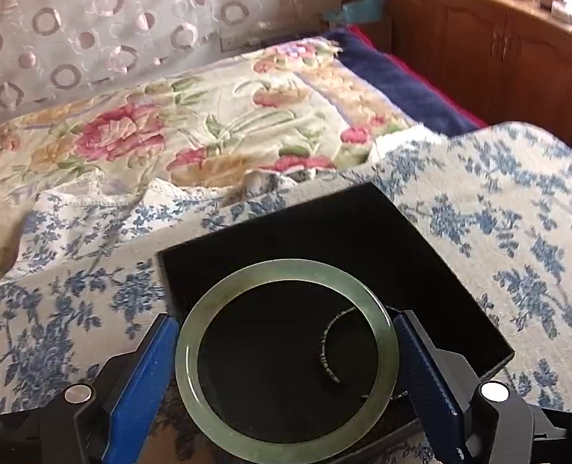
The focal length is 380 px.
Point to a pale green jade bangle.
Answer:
[189,356]

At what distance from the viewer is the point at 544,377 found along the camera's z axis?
0.17 metres

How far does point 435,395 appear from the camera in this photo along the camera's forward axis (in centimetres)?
8.0

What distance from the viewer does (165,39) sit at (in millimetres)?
1684

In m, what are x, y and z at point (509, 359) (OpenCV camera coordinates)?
(0.094, 0.055, 0.133)

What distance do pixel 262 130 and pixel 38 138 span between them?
0.72 m

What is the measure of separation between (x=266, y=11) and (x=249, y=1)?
0.12 meters

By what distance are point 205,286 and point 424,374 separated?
138 millimetres

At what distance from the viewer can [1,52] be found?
50.86 inches

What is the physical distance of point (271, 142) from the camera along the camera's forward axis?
83.8 centimetres

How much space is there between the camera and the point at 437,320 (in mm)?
182

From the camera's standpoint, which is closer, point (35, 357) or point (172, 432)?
point (172, 432)

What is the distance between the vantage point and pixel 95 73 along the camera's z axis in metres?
1.62

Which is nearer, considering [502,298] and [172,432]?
[172,432]

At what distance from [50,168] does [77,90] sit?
1050mm

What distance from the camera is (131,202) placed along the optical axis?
2.308 ft

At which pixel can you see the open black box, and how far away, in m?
[440,270], 0.170 m

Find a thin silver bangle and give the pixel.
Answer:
(332, 344)

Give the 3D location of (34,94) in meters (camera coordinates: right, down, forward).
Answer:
(-1.299, -0.697, 1.527)

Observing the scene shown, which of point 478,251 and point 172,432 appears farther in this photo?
point 478,251
